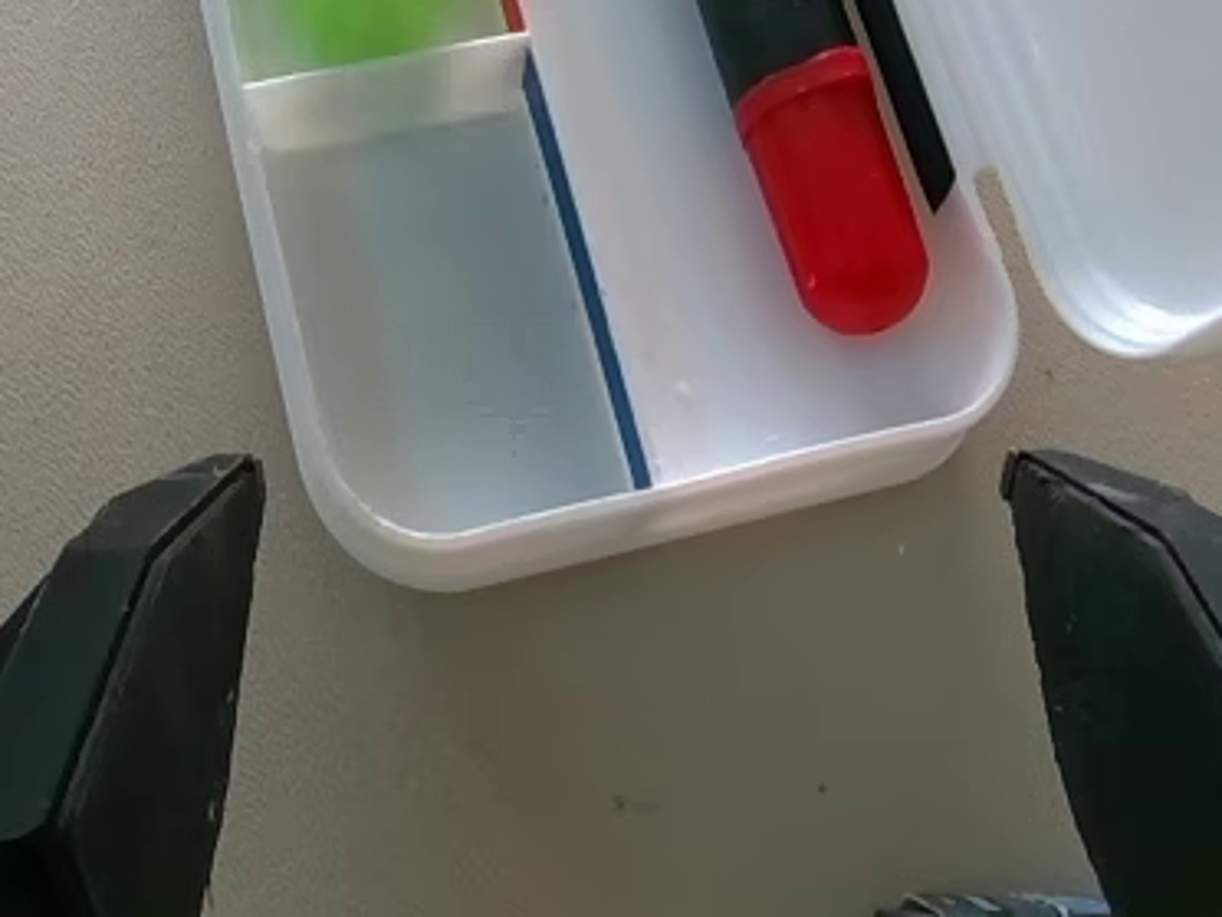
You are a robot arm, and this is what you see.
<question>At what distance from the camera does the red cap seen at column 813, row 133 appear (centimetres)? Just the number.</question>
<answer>16.1</answer>
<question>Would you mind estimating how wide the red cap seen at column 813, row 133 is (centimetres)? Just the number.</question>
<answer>1.7</answer>
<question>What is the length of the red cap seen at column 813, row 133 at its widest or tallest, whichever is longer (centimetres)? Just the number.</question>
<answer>3.5</answer>
